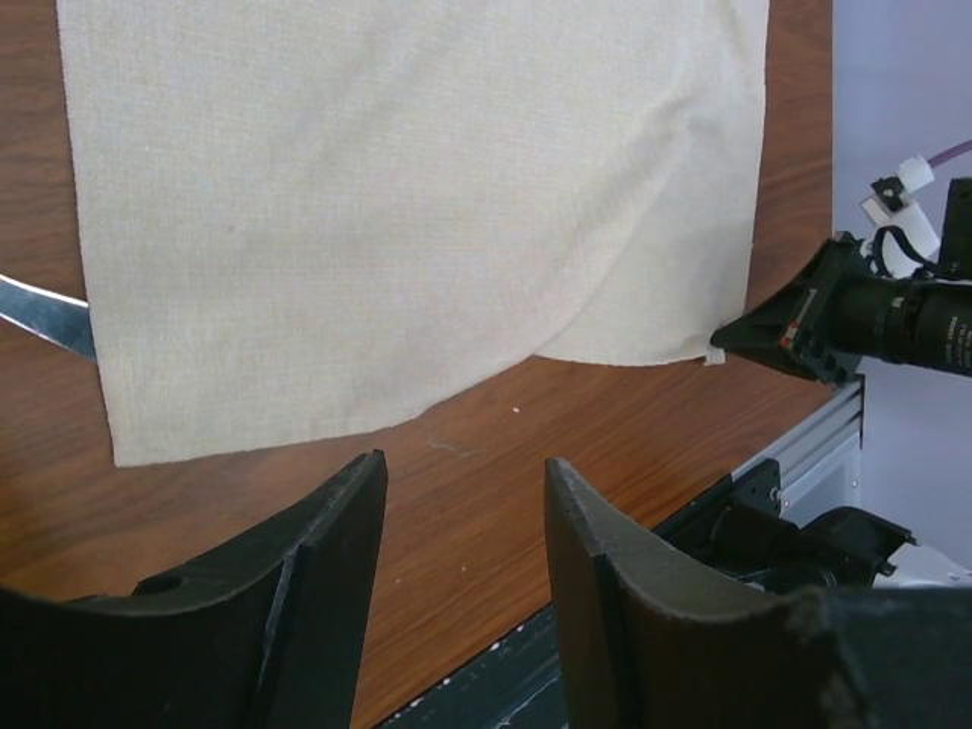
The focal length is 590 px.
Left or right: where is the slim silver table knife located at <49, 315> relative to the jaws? left
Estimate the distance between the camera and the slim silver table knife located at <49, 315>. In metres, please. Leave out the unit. 0.242
